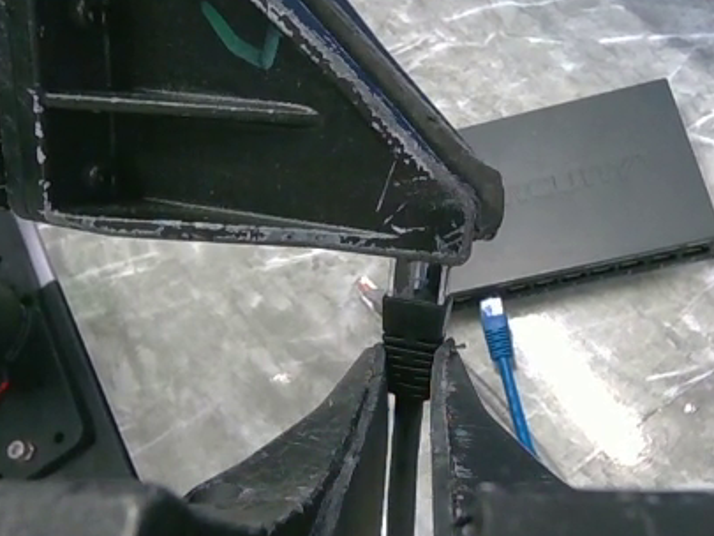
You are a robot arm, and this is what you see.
The point at x=194, y=85 — depth in cm? Roughly is fine.
14
The point at x=96, y=159 — depth in cm? Roughly is fine.
14
The point at x=25, y=291 — depth in cm? Roughly is fine.
46
The point at x=277, y=189 — depth in cm? Roughly is fine.
14
The point at x=554, y=469 — depth in cm? Roughly is fine.
32
The point at x=252, y=30 — depth in cm? Roughly is fine.
13
